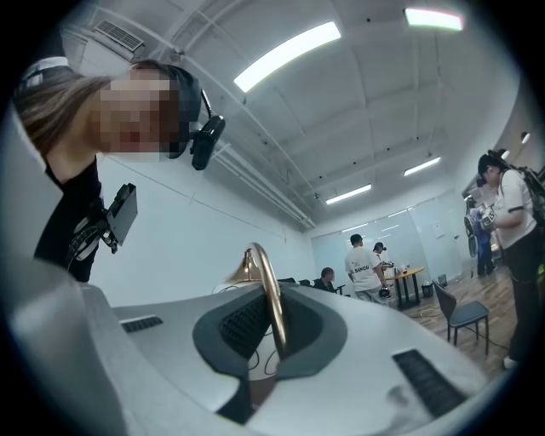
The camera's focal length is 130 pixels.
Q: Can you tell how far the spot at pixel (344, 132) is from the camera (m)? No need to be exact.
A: 2.3 metres.
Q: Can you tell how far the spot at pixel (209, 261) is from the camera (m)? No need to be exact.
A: 1.5 metres.
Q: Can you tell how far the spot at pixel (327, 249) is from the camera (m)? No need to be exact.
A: 3.8 metres.
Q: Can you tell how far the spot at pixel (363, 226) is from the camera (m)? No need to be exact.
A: 3.4 metres.
